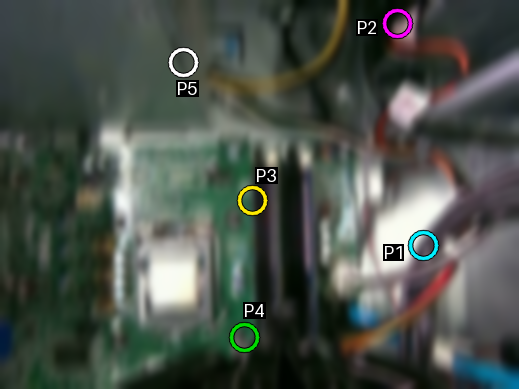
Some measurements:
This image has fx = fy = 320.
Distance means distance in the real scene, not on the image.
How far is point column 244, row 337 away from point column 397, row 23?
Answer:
Looks like 0.20 metres.
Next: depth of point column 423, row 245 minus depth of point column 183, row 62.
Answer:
It's 0.06 metres farther away.
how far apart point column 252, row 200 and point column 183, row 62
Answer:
Roughly 0.11 metres.
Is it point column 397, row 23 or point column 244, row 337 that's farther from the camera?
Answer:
Probably point column 244, row 337.
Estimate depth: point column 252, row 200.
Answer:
It's roughly 0.21 metres from the lens.
